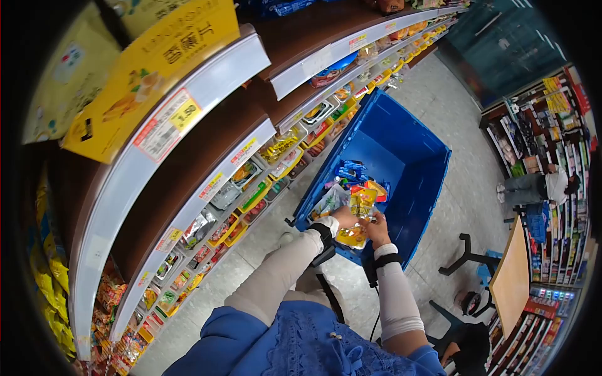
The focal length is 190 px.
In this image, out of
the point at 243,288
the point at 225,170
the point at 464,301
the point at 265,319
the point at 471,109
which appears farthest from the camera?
the point at 471,109

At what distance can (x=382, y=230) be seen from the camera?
478 mm

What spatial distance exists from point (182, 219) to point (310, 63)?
0.361 meters

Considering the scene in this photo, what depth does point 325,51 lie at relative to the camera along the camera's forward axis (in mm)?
260

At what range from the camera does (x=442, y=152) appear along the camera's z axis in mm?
655

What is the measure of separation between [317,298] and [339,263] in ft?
2.846

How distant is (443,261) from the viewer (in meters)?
1.358

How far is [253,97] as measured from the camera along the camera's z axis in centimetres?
36.3

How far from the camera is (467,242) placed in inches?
50.11

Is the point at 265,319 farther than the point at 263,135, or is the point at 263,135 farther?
the point at 263,135

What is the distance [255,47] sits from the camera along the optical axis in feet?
0.468

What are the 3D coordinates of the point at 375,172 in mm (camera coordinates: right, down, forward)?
(310, -104, 874)

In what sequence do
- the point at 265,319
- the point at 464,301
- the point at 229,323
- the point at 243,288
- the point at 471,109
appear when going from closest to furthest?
1. the point at 229,323
2. the point at 265,319
3. the point at 243,288
4. the point at 464,301
5. the point at 471,109

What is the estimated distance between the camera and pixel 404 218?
794 mm

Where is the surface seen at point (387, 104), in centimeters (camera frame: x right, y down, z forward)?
(30.3, -35.0, 64.7)

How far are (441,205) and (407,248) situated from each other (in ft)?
3.387

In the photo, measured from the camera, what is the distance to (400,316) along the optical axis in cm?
31.3

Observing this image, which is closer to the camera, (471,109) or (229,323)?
(229,323)

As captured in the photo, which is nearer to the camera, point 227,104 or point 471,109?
point 227,104

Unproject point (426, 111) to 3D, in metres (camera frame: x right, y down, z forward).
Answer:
(1.102, -0.782, 1.446)

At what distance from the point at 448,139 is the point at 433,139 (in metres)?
1.170

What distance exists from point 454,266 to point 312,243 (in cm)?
167.1

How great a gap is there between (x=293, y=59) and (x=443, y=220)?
1760mm
